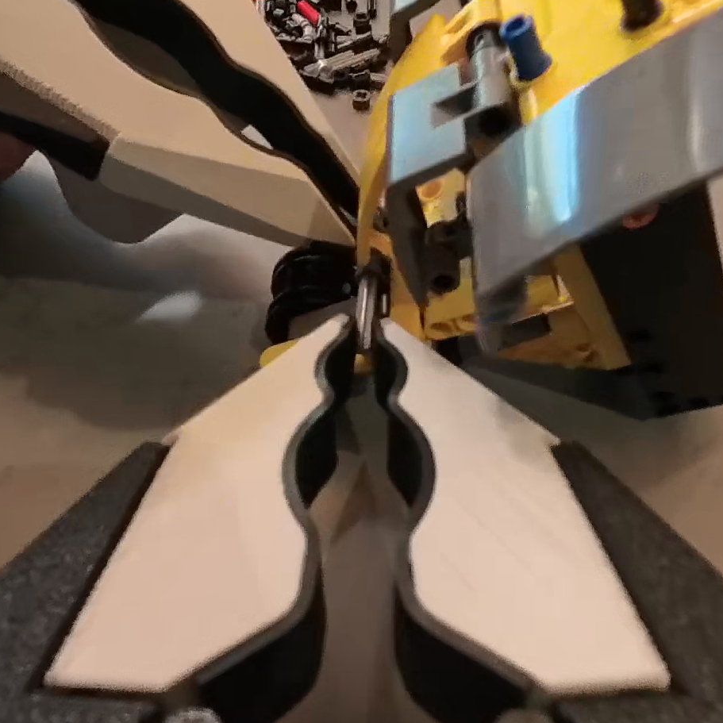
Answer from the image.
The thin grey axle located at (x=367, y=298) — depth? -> ~15 centimetres
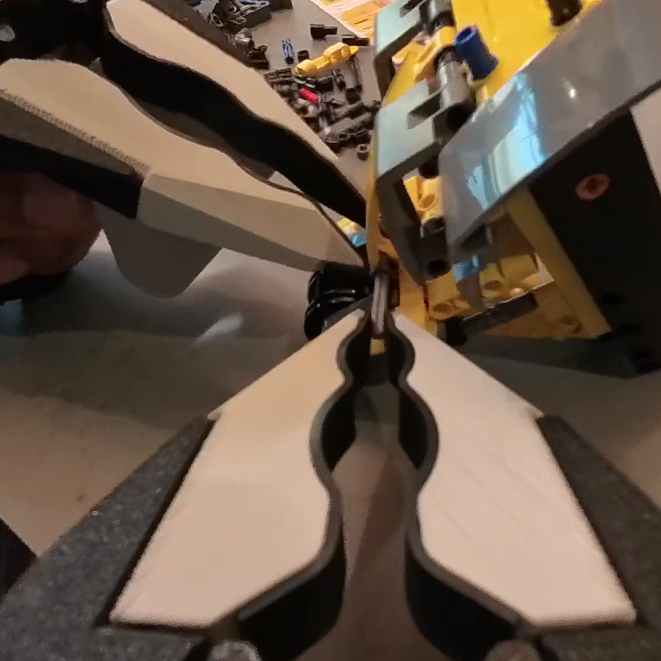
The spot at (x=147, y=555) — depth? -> ~7 centimetres
